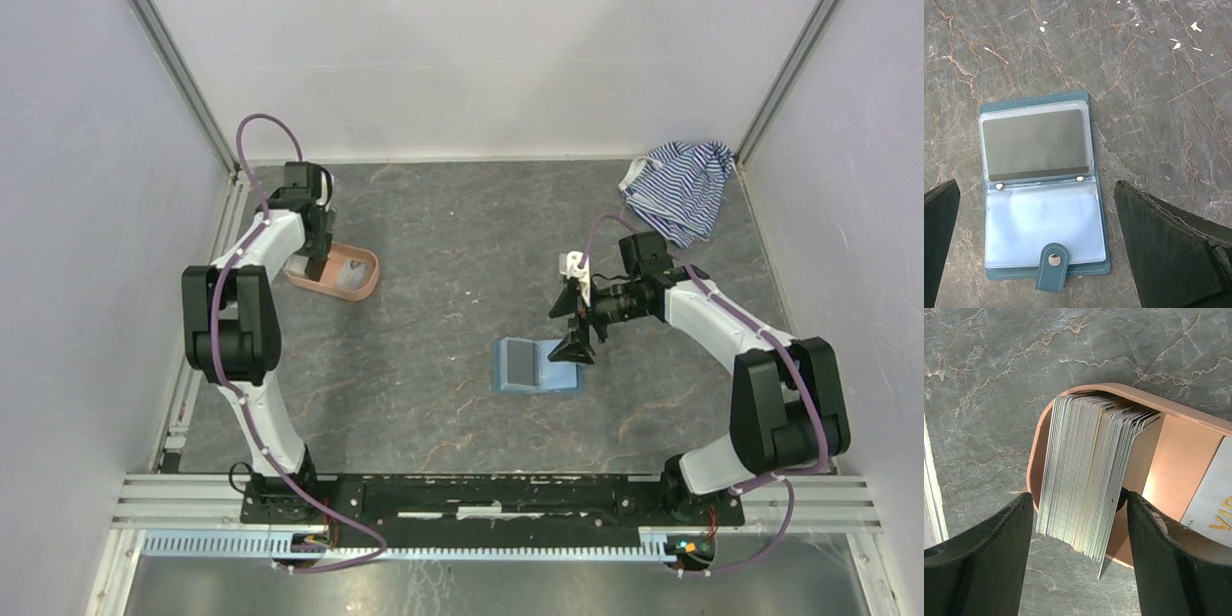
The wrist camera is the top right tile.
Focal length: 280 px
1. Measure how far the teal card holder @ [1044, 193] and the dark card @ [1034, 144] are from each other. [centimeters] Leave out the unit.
4.2
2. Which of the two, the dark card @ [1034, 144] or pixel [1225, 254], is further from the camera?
dark card @ [1034, 144]
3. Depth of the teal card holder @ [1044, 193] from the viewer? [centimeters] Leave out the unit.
23.5
